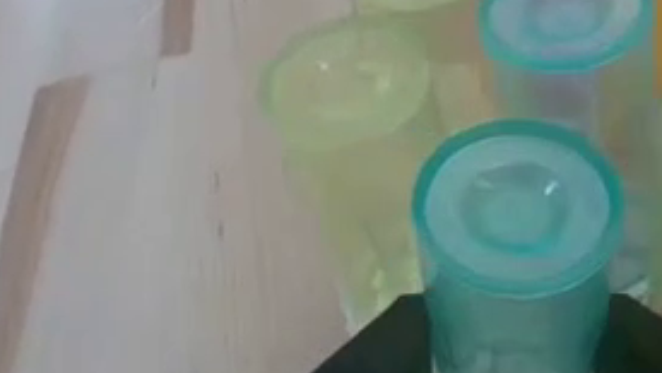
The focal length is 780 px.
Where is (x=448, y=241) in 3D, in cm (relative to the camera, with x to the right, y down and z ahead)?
(1.3, 0.6, 8.6)

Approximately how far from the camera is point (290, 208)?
6.65 inches

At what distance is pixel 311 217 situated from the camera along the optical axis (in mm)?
166

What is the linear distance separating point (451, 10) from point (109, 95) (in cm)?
12.5

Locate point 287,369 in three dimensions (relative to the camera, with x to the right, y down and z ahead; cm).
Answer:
(-0.7, 3.4, 14.7)

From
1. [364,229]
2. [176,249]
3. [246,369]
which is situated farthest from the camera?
[176,249]

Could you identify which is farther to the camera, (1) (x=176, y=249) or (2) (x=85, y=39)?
(2) (x=85, y=39)

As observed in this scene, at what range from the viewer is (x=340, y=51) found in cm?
10.7

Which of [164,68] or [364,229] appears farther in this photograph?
[164,68]

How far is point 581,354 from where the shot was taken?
94 millimetres

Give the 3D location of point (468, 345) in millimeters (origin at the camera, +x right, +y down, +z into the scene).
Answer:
(17, 19, 92)

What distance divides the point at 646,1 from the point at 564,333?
4.1 cm

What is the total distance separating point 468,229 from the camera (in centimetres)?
8.6

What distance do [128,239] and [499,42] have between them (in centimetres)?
10.7

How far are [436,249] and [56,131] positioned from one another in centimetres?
14.4

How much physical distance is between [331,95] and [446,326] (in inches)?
1.31

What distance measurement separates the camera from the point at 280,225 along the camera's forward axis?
167 mm

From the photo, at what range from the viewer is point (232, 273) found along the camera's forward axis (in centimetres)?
16.3

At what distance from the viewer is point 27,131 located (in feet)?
0.682

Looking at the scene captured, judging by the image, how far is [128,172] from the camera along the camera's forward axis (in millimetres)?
189

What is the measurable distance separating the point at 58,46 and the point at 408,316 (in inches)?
6.39

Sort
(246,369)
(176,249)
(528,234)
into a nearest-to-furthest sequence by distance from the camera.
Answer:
(528,234) < (246,369) < (176,249)
